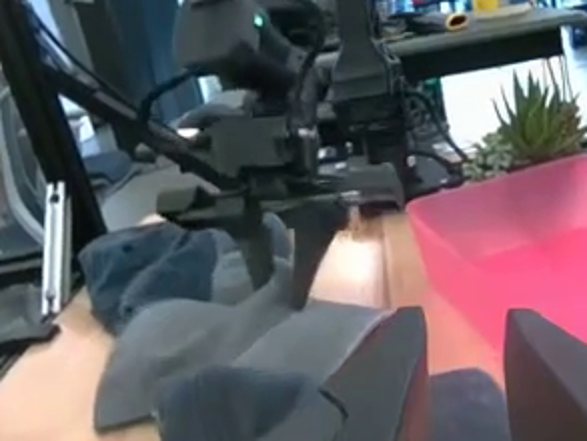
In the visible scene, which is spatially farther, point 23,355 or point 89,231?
point 89,231

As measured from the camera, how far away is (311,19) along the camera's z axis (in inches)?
20.21

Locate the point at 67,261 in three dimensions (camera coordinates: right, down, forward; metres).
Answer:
(-0.232, 0.043, 0.735)

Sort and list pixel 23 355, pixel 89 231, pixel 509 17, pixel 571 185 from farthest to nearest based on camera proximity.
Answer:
pixel 509 17, pixel 89 231, pixel 23 355, pixel 571 185

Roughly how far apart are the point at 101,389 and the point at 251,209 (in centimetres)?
16.6

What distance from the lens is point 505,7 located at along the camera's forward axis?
1128 millimetres

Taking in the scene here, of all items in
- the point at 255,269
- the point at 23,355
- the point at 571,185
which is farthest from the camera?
the point at 23,355

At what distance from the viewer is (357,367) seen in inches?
3.15

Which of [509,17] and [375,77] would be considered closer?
[375,77]

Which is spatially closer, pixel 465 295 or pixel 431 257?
pixel 465 295

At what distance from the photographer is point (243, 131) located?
0.446m

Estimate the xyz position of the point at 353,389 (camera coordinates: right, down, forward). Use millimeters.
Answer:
(7, 19, 73)

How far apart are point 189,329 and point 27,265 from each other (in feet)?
1.285

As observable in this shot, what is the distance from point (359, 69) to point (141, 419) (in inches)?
16.39

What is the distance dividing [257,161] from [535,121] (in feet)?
1.012

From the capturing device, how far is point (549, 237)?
0.559 metres

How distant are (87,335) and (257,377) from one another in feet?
1.061

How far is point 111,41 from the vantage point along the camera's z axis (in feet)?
12.562

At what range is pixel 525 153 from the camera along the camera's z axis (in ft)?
2.030

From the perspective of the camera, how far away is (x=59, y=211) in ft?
2.469

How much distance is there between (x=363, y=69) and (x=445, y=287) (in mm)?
298

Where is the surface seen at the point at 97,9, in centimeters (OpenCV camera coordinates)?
(-104.8, -115.9, 380.4)

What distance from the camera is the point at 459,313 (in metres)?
0.483
